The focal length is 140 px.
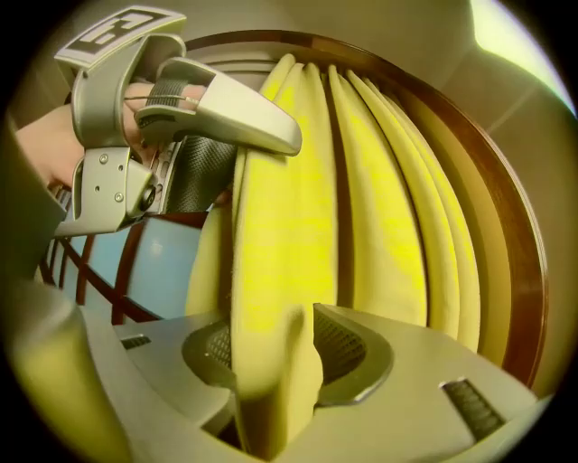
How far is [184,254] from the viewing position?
0.24 meters

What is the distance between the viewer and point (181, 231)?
0.829 ft

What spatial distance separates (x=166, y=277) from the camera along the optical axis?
0.22 metres

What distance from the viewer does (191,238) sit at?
0.827 feet

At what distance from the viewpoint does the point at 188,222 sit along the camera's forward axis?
0.873 ft

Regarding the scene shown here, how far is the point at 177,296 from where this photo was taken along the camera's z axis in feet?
0.69

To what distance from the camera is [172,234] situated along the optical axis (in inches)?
9.67
